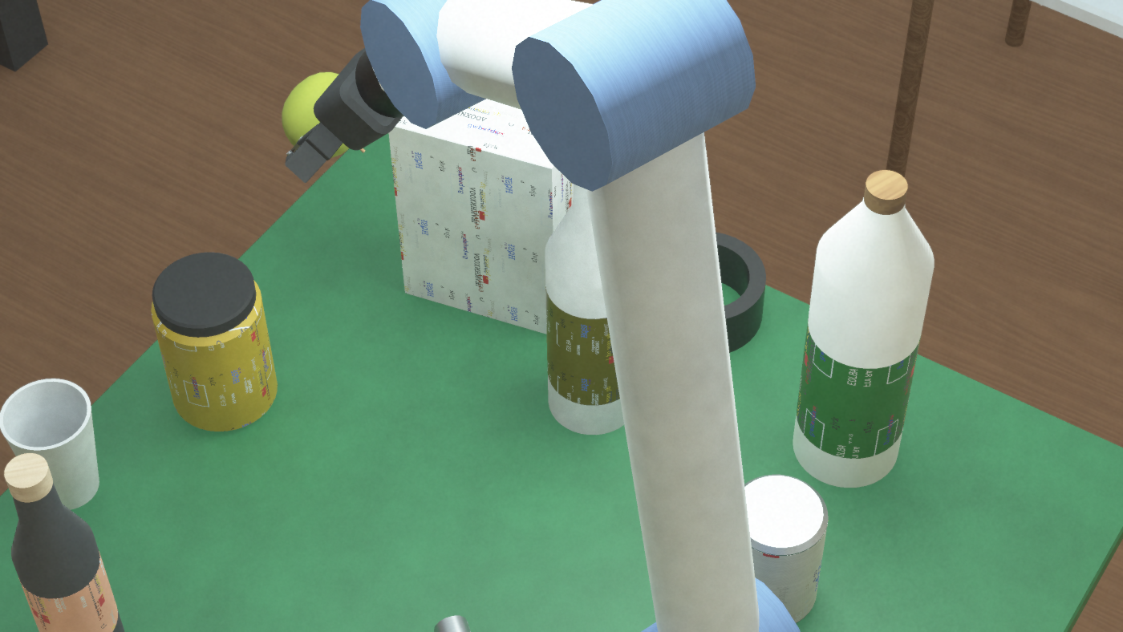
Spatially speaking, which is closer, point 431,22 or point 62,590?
point 431,22

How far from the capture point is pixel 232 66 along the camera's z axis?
3.13 m

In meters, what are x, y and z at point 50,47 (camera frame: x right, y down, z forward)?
(-0.793, -0.416, 3.163)

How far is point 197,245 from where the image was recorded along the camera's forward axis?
288.8cm

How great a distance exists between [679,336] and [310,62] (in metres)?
2.04

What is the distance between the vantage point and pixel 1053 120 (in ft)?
9.96

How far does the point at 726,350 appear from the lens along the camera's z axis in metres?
1.23

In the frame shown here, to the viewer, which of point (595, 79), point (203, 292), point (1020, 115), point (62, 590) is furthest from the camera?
point (1020, 115)

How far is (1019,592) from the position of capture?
1612mm

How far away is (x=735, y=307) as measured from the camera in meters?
1.75

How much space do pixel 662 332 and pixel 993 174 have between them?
73.89 inches

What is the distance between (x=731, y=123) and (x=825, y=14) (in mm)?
293

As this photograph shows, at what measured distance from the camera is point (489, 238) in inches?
67.83

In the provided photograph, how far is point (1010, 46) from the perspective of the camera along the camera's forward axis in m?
3.14

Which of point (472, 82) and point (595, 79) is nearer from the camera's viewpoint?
point (595, 79)

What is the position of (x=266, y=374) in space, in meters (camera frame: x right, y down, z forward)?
(-0.246, 0.049, 1.705)

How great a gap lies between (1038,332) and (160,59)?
1383 mm
